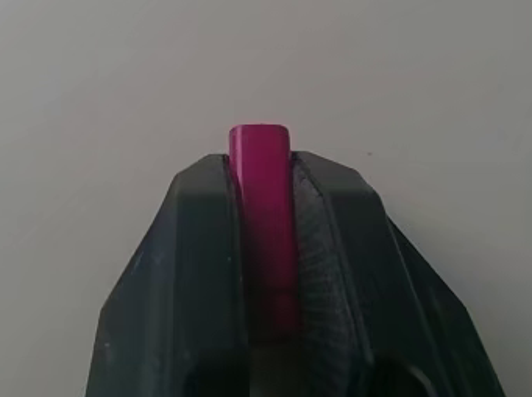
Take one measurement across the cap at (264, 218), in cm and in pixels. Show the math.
Actual span: about 3.0 cm
Edge pixels: (257, 125), (273, 336)
Apparent span = sqrt((273 - 257)^2 + (336 - 125)^2) = 212 px
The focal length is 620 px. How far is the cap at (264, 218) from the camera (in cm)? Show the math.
Distance from the camera = focal length * actual span / apparent span = 620 * 3.0 / 212 = 8.8 cm
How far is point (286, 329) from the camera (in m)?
0.081
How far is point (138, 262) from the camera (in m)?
0.072
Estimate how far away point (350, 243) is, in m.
0.069
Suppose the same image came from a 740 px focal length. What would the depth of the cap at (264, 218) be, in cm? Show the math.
Distance from the camera = focal length * actual span / apparent span = 740 * 3.0 / 212 = 10.5 cm
